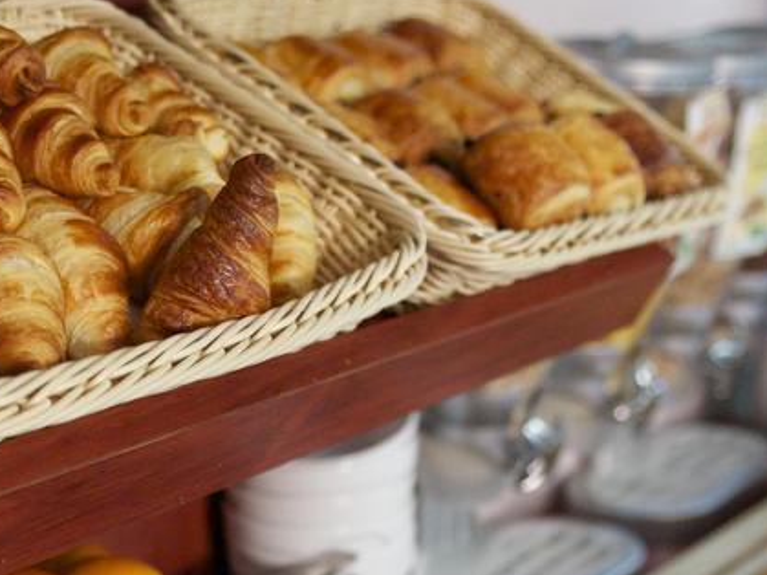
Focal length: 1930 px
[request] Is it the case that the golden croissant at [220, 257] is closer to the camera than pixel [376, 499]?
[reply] yes
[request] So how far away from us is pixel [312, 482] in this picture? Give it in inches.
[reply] ~47.2 in
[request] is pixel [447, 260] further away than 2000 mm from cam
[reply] no
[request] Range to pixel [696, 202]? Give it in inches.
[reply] ~44.5 in
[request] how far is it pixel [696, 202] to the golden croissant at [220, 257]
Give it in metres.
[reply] ~0.405 m
